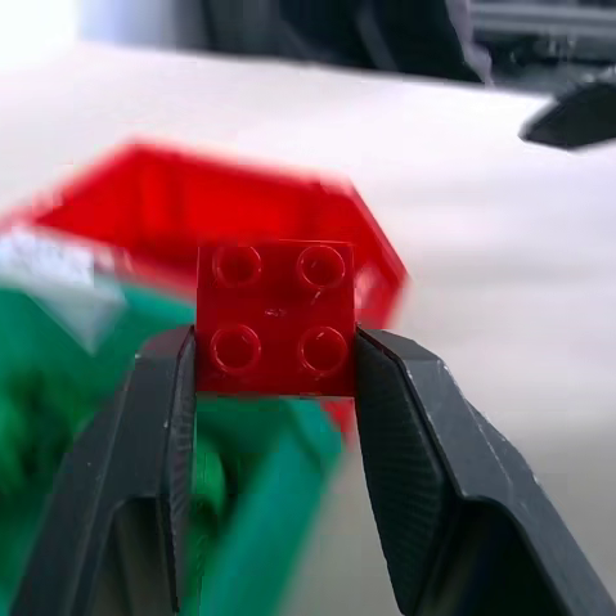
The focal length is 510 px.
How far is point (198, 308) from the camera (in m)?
0.097
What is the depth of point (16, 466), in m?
0.207
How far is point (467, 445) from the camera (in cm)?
6.0
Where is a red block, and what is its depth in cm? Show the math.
Location: (277, 318)
Endpoints: (197, 317), (354, 317)
Size in pixels = 354 - 197 = 157 px
Physical size: about 2.9 cm
Distance from the camera = focal length * physical size / size in pixels = 510 * 2.9 / 157 = 9.4 cm
